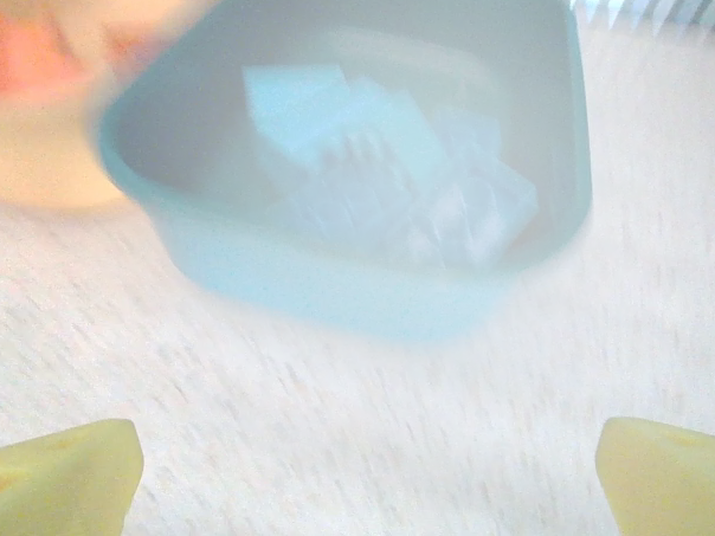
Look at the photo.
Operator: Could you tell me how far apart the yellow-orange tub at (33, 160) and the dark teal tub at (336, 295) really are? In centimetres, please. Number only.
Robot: 12.8
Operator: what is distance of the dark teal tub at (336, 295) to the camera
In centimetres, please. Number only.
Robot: 14.6
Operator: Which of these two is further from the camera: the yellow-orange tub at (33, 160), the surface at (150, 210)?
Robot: yellow-orange tub at (33, 160)
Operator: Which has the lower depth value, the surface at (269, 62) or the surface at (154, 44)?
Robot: surface at (154, 44)
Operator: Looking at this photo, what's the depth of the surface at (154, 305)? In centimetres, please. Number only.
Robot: 18.3
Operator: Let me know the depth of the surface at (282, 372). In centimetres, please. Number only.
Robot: 17.0
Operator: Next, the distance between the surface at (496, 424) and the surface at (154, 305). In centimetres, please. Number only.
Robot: 13.7
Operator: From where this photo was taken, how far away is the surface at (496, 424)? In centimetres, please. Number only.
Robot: 16.3
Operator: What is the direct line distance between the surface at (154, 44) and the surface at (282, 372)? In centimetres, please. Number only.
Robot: 13.2
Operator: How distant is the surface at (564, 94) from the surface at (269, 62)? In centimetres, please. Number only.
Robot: 16.4
